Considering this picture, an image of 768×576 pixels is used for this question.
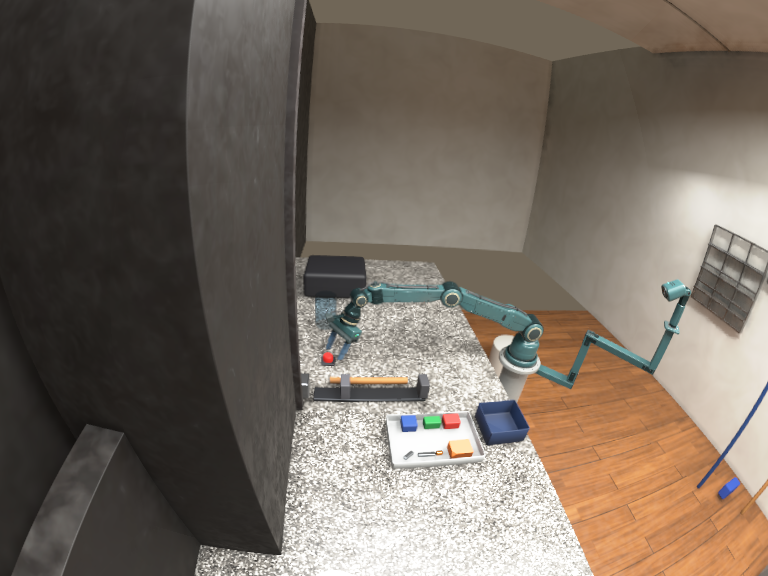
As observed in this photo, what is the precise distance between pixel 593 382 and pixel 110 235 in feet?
10.516

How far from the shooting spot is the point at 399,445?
2.990 feet

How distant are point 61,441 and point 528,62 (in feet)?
19.283

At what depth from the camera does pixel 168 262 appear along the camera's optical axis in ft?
0.918

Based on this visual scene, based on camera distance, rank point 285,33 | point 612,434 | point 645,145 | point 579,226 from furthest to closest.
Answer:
point 579,226 > point 645,145 > point 612,434 > point 285,33

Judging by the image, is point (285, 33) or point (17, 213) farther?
point (285, 33)

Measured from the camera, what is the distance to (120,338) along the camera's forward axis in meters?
0.310

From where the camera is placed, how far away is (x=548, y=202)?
4661 mm

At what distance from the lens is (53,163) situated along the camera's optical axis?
217mm

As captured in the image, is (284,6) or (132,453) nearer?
(132,453)

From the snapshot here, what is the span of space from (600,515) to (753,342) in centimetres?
176.5

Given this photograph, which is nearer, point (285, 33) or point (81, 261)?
point (81, 261)

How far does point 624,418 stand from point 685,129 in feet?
8.576

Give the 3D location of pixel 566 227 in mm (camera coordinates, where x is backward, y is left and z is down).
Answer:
(-4233, -2470, -819)

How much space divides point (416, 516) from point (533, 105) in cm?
541.7

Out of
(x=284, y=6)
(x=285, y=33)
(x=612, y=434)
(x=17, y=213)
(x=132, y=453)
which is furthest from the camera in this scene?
(x=612, y=434)

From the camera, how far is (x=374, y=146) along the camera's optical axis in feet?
14.971

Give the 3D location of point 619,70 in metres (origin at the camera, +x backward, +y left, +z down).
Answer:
(-2.798, -2.695, -2.489)

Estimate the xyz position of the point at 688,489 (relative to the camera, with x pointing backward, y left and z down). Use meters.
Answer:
(-1.448, -2.090, 1.383)

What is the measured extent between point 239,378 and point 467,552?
0.646 meters

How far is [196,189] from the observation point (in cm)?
26.9

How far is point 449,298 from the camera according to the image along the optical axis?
1.148 m

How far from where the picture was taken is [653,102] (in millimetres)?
2423
